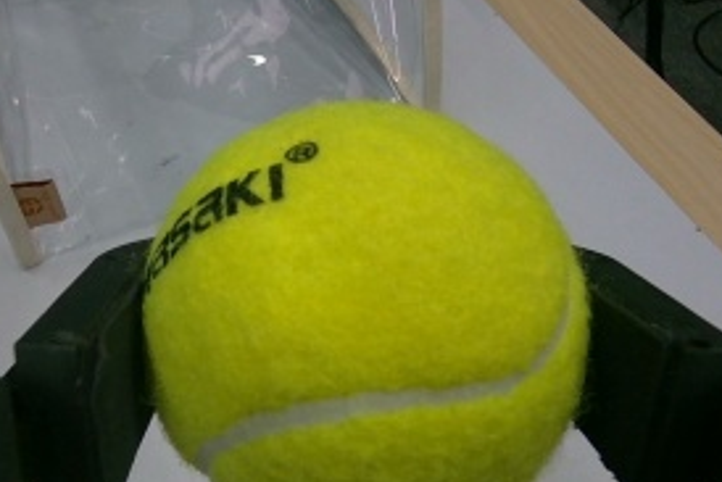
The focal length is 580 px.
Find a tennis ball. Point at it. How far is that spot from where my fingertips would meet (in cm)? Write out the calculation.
Where the fingertips would meet: at (347, 278), depth: about 11.2 cm
Tennis ball: at (367, 291), depth: about 6.3 cm
Ahead = object depth - fingertip depth = 6.3 - 11.2 = -4.9 cm
Right of the fingertips: about -0.2 cm
Down from the fingertips: about -0.1 cm
Distance = sqrt(ahead^2 + right^2 + down^2) = sqrt((-4.9)^2 + (-0.2)^2 + (-0.1)^2) = 4.9 cm
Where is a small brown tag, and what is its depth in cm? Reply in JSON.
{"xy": [38, 193], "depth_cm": 25.3}
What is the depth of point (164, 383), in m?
0.077
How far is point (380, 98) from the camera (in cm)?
36.5
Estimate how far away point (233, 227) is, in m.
0.071
